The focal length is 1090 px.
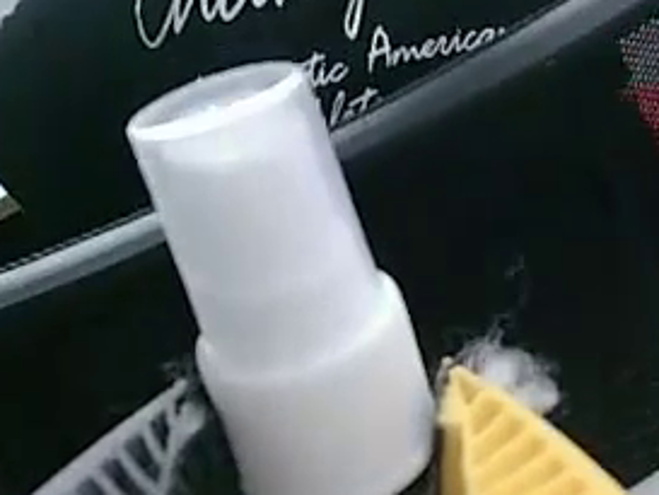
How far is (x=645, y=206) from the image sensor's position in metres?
0.542

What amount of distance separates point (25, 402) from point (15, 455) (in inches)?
1.65

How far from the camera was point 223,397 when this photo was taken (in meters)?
0.120

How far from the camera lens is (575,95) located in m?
0.460

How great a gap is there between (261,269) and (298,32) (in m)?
0.657

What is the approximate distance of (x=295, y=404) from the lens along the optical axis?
0.384 feet

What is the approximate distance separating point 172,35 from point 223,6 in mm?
41

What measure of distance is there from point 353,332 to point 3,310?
1.118ft

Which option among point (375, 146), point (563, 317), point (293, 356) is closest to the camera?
point (293, 356)

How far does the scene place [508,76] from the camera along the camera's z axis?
1.378 ft

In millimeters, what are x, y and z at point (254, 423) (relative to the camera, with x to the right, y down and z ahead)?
(-8, 19, 119)

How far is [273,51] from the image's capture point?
75.4 cm

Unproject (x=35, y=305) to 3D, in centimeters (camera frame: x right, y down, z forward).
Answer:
(-11.6, 2.3, 43.2)

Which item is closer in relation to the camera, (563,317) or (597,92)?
(597,92)

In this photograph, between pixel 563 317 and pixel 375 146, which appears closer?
pixel 375 146

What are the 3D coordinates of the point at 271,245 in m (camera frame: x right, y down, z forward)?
(-0.006, 0.000, 0.112)

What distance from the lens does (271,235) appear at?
11.2 cm

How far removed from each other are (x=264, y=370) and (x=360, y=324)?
0.037 feet

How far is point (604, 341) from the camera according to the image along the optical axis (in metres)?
0.582

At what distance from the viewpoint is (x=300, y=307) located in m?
0.115

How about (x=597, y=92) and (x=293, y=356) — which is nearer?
(x=293, y=356)

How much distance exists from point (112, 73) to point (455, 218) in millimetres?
364

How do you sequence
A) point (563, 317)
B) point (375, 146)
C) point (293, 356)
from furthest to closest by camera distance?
point (563, 317), point (375, 146), point (293, 356)
